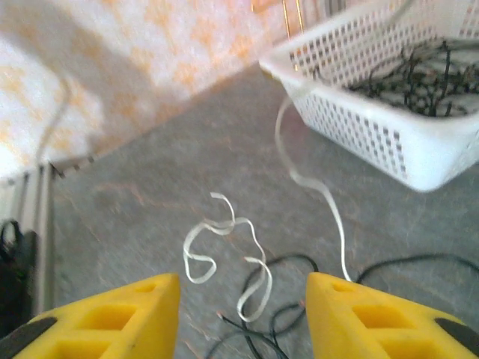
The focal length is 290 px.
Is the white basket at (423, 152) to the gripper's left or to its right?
Right
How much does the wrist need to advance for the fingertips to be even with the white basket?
Around 13.6 centimetres
